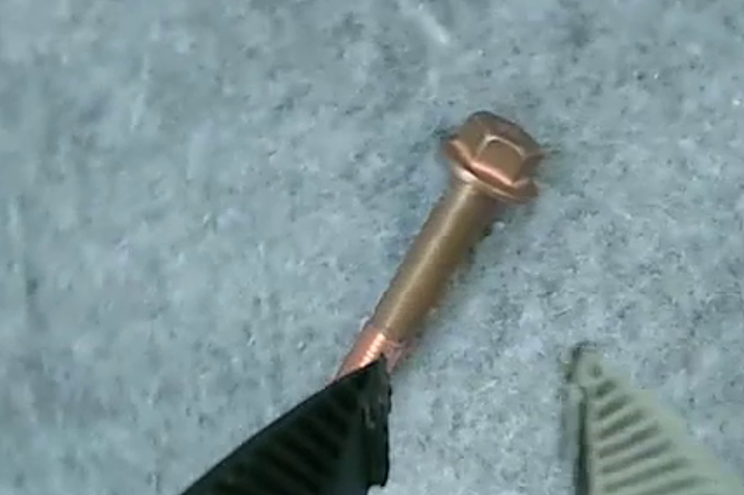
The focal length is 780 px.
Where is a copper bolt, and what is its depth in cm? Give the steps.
Location: (447, 237)
Edge pixels: (403, 357), (510, 121)
Size in the image = √((510 − 403)² + (357 − 121)²) = 259 px
Physical size ≈ 5.6 cm
Distance = focal length × physical size ÷ size in the image = 780 × 5.6 ÷ 259 = 16.9 cm
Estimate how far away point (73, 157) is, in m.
0.151
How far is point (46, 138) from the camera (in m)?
0.149
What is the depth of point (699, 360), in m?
0.179
